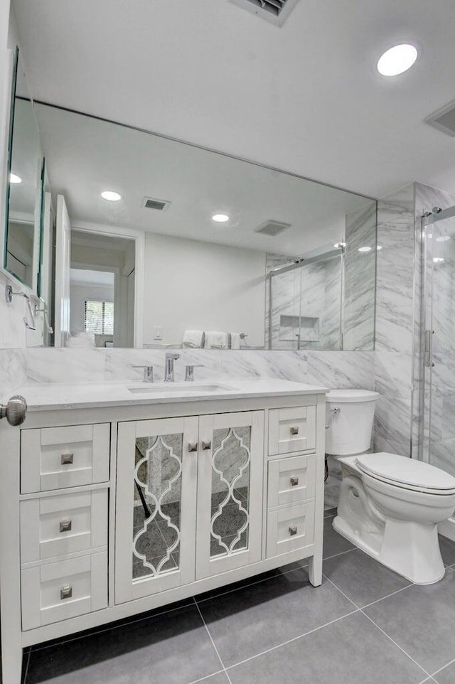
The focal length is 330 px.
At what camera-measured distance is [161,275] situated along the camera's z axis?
180cm

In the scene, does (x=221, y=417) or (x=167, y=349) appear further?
(x=167, y=349)

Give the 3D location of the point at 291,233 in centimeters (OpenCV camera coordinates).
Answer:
(42, -72, 221)

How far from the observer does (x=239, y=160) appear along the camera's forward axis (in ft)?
6.44

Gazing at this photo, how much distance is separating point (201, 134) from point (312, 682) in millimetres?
2328

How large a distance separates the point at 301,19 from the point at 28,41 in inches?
39.2

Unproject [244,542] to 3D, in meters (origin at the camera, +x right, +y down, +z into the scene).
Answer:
(0.07, 0.81, 1.36)

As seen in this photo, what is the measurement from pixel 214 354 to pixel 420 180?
1777 mm

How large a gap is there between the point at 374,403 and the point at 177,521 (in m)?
1.41

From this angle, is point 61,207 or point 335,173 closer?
point 61,207

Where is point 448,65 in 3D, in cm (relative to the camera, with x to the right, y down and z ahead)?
(88, -110, 133)

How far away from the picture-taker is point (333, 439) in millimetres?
1984

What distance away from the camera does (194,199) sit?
1.90 meters

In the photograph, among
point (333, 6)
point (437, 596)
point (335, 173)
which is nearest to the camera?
point (333, 6)

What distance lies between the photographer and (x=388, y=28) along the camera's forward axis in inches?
46.7

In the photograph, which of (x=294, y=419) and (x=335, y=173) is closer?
(x=294, y=419)

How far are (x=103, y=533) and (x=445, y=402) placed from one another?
7.10ft

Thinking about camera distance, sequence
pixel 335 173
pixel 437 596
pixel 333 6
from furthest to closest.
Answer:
pixel 335 173
pixel 437 596
pixel 333 6

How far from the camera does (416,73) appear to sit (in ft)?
4.46

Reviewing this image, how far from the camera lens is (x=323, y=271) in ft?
7.79

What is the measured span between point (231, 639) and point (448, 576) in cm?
114

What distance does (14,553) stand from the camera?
0.99 meters

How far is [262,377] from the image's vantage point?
79.4 inches
